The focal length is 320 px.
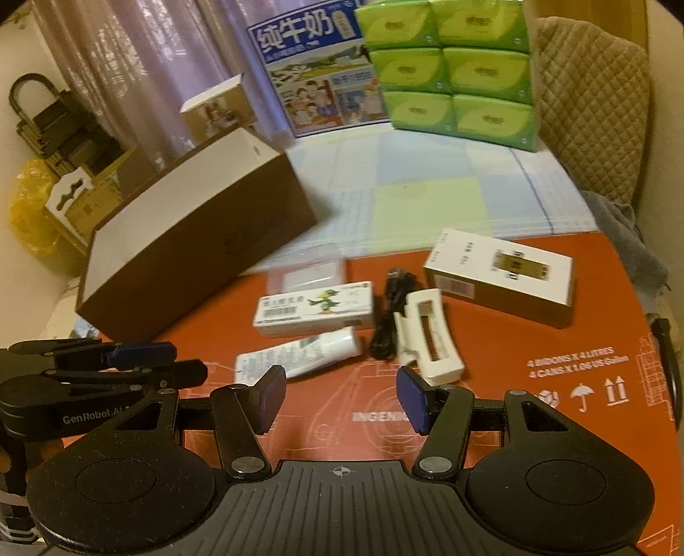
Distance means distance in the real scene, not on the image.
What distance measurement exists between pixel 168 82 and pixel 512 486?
187.0cm

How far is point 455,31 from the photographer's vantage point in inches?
12.02

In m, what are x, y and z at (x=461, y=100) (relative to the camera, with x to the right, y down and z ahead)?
(0.182, -0.300, 0.402)

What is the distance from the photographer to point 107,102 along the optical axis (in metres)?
1.223

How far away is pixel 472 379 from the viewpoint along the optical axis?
0.250 m

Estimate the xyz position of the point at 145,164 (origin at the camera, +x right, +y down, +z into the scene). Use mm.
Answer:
(-852, -564, 1099)

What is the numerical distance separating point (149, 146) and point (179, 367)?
193.0cm

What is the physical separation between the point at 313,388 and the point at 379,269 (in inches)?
5.89

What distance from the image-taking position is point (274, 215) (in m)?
0.389

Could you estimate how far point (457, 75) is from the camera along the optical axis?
1.205ft

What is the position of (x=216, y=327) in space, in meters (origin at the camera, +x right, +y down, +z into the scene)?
(-0.158, 0.041, 0.376)

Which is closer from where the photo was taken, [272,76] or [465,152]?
[465,152]

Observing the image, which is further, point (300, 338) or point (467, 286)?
point (300, 338)

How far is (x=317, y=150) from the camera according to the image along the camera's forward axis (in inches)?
22.42

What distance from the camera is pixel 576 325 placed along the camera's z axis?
24.0cm

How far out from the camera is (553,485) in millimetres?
44

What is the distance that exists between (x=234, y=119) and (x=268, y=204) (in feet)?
0.933

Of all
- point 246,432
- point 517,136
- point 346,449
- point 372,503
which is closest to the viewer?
point 372,503

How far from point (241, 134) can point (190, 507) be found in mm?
592

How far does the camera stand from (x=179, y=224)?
0.324m

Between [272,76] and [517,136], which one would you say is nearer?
[517,136]

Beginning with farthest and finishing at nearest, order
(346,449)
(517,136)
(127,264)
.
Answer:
(517,136) > (127,264) > (346,449)
